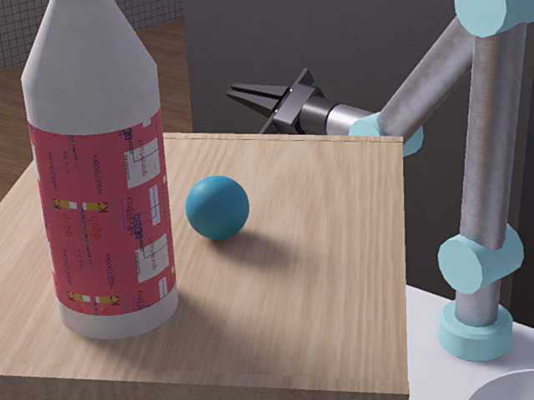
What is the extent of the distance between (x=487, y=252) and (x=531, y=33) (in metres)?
0.690

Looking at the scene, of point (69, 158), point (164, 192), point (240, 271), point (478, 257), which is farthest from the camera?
point (478, 257)

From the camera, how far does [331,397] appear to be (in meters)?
0.463

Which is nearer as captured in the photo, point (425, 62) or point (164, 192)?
point (164, 192)

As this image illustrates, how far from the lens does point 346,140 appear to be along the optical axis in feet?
2.371

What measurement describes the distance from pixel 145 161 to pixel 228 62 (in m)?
1.502

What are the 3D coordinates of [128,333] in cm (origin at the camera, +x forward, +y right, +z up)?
(50.6, -7.3, -7.1)

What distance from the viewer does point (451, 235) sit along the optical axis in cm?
177.8

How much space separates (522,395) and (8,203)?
533 millimetres

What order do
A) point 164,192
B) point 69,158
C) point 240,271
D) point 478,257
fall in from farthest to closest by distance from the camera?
point 478,257 > point 240,271 > point 164,192 > point 69,158

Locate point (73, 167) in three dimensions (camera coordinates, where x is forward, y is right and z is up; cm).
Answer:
(46.0, -9.3, 1.6)

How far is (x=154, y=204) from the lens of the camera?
48.6 centimetres

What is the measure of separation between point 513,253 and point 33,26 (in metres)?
3.157

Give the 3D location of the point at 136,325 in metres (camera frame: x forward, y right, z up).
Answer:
(0.505, -0.069, -0.066)

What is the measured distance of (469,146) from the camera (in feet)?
3.006

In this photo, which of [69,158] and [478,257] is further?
[478,257]

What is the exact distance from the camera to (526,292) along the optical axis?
5.979 feet

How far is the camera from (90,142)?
45.3cm

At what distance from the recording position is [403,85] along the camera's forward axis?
101.1 centimetres

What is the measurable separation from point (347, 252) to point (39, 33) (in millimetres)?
228

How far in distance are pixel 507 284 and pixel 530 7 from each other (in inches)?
38.80

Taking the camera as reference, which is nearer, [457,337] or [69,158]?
[69,158]

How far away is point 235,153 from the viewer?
0.709 metres
